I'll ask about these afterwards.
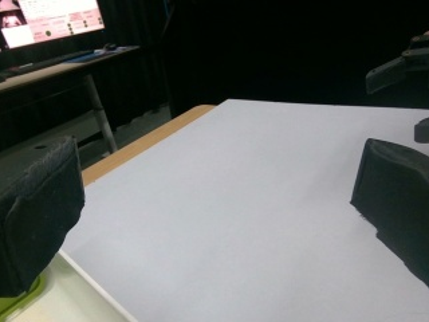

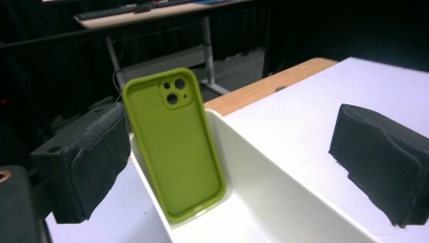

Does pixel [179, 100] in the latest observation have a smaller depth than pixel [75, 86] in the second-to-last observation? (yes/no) Yes
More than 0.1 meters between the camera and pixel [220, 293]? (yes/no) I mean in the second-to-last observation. Yes
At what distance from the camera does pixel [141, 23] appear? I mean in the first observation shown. ~2.41 meters
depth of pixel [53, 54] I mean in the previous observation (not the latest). ~1.78 meters
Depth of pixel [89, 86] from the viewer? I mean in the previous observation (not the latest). ~1.71 meters
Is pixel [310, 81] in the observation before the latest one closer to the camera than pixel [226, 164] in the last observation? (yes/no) No
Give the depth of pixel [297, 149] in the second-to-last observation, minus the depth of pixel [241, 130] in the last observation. 0.10 meters
